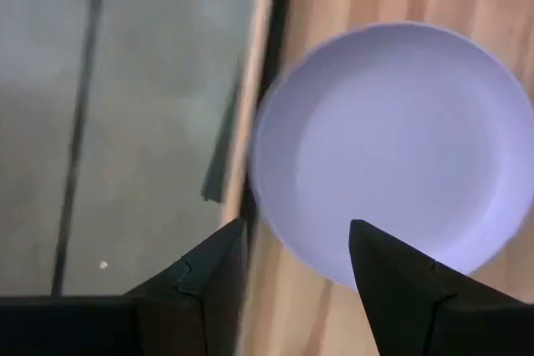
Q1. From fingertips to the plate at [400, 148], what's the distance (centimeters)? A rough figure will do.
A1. 25 cm in a straight line.

